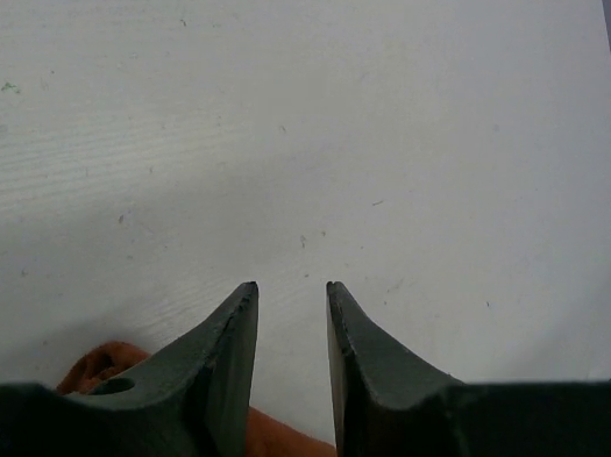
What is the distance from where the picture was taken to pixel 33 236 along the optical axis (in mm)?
192

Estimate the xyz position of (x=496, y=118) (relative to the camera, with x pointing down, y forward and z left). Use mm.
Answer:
(-92, 370, -160)

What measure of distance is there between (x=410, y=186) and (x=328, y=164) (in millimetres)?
71

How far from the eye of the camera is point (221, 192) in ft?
0.780

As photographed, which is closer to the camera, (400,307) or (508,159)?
(400,307)

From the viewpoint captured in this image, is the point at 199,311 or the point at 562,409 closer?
the point at 562,409

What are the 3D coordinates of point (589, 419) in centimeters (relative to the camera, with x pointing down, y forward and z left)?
(1.4, 3.2, -2.0)

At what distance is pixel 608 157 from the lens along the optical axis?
48.6 cm

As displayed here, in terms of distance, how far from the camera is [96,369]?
201 millimetres

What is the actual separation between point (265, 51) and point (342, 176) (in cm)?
8.6

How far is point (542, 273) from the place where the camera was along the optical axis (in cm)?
40.9

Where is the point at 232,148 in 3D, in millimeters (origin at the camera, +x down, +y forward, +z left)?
(-43, 241, 39)

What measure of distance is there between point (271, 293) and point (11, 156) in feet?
0.456

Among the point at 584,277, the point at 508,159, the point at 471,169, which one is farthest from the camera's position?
the point at 584,277

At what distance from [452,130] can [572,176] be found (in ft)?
0.613

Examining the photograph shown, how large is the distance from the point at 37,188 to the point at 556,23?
0.467m

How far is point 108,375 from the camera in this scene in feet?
0.660

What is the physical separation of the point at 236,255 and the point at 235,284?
0.015 metres

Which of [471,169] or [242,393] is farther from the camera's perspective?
[471,169]

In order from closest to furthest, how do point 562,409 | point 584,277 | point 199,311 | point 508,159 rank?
point 562,409
point 199,311
point 508,159
point 584,277

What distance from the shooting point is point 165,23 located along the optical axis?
0.725 ft

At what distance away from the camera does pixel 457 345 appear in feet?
1.124

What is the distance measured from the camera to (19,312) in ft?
0.622
